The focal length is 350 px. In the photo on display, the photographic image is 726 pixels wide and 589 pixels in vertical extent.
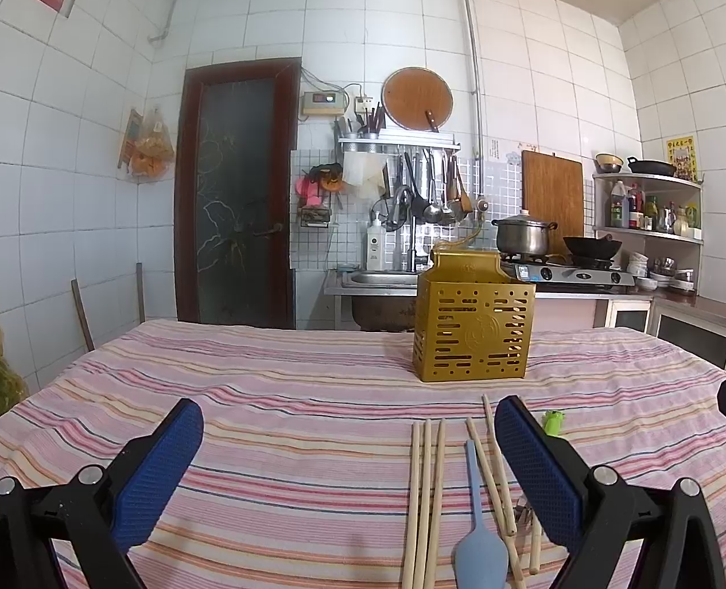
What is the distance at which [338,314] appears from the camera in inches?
48.30

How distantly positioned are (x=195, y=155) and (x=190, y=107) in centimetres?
29.0

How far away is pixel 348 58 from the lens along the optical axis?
5.176 ft

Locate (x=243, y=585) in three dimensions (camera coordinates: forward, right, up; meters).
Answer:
(0.139, -0.065, -0.162)

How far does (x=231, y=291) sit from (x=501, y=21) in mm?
2287

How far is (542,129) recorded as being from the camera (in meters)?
1.704

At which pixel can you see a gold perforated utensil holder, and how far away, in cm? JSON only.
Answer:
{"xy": [473, 332], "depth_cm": 44.1}

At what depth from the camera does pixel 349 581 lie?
150mm

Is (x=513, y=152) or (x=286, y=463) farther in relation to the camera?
(x=513, y=152)

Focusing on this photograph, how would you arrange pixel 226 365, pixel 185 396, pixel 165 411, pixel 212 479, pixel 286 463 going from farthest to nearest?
pixel 226 365
pixel 185 396
pixel 165 411
pixel 286 463
pixel 212 479

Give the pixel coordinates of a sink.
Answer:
[381,281]

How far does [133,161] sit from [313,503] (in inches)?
73.35

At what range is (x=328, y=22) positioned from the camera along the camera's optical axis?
152.8 centimetres

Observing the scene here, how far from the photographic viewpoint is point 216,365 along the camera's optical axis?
44.7cm

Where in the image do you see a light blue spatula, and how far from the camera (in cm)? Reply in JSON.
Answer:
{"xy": [479, 545], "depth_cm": 17.4}

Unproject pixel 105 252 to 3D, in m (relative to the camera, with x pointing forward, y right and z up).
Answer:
(1.357, -1.222, 0.211)

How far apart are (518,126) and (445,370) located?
5.889ft

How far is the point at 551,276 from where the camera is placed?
1298 millimetres

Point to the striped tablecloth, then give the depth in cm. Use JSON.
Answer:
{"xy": [289, 453], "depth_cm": 27.6}

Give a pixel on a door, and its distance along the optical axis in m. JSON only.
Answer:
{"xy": [237, 194], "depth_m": 1.683}

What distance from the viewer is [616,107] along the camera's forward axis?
170.5 centimetres

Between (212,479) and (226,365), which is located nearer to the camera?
(212,479)
